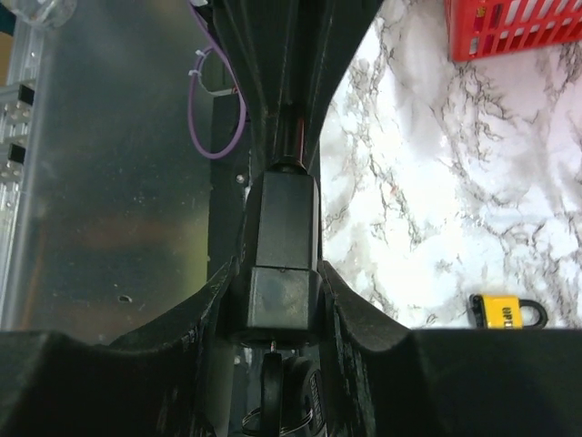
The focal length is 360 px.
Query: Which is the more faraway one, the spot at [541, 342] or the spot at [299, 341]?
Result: the spot at [299, 341]
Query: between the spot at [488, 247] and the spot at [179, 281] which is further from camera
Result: the spot at [179, 281]
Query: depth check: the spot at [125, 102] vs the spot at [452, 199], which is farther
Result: the spot at [125, 102]
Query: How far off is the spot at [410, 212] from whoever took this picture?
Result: 42.6cm
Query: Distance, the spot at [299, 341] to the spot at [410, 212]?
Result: 36.3cm
